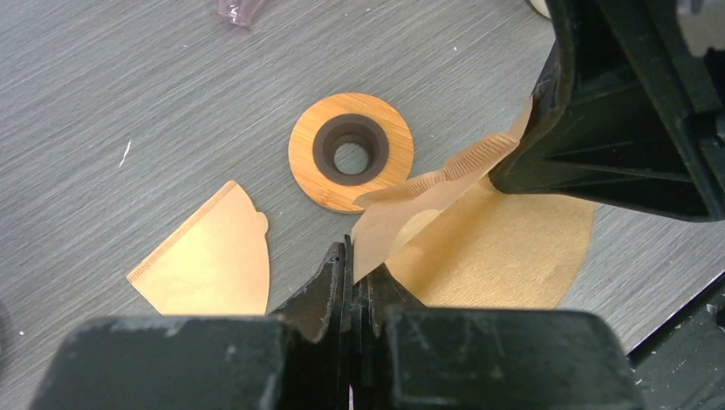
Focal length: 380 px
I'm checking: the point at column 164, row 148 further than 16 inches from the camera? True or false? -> false
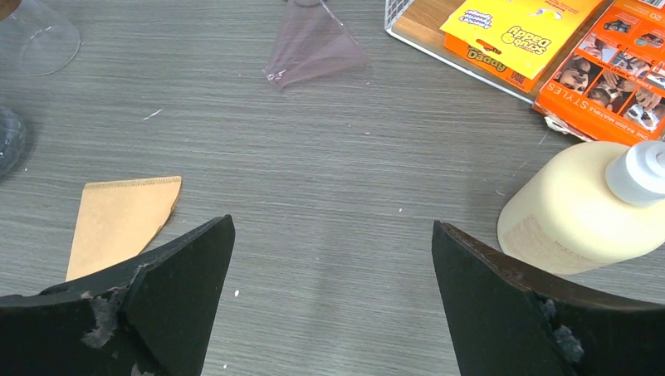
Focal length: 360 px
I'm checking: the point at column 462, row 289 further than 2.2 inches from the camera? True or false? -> true
